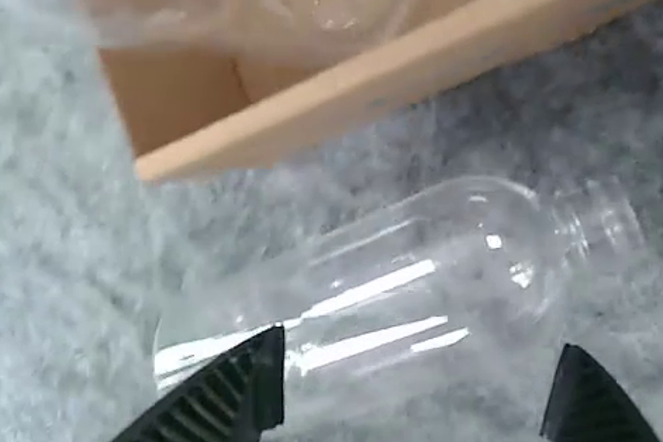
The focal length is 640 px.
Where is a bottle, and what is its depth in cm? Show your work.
Location: (389, 307)
Endpoints: (362, 219), (434, 387)
Size in the image = √((434 - 362)² + (387 - 219)²) = 183 px
Real size ≈ 5.5 cm
Distance from the camera = focal length × real size / size in the image = 640 × 5.5 / 183 = 19.2 cm
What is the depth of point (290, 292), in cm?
21.1
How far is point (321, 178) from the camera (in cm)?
19.8
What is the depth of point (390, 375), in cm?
19.8
